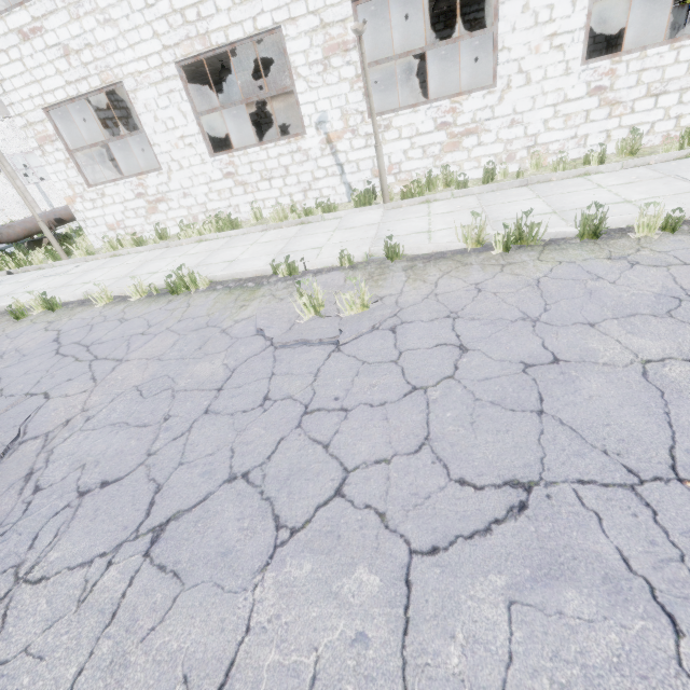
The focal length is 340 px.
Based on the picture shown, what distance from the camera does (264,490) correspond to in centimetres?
242

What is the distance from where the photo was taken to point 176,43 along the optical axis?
823cm

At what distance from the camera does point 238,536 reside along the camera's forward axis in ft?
7.14

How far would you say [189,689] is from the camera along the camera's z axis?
1607 millimetres

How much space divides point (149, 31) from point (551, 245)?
10.2 m

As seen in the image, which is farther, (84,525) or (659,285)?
(659,285)

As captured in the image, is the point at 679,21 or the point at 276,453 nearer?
the point at 276,453

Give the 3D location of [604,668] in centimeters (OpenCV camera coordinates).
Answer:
(104, 130, 138)

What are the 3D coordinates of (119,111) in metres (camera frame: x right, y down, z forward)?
(-8.56, -8.84, 13.07)

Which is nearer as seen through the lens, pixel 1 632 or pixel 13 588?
pixel 1 632

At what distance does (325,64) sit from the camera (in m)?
7.93

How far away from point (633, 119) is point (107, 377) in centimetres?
1109

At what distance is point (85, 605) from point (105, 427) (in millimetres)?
1776

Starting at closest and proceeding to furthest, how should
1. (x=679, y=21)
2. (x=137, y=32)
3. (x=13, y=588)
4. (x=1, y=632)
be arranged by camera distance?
1. (x=1, y=632)
2. (x=13, y=588)
3. (x=137, y=32)
4. (x=679, y=21)

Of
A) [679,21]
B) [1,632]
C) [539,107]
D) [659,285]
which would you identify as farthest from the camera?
[679,21]

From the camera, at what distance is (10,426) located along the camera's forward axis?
3754 millimetres

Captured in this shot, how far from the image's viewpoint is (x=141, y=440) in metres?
3.13

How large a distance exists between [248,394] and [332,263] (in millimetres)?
3066

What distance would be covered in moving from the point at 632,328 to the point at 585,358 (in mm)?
609

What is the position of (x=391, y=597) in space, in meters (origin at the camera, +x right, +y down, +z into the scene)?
(0.24, 1.27, 1.74)

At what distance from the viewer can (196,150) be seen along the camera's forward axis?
9.55 m

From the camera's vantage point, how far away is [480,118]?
7.98 meters

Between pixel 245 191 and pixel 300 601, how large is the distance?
10.3 meters
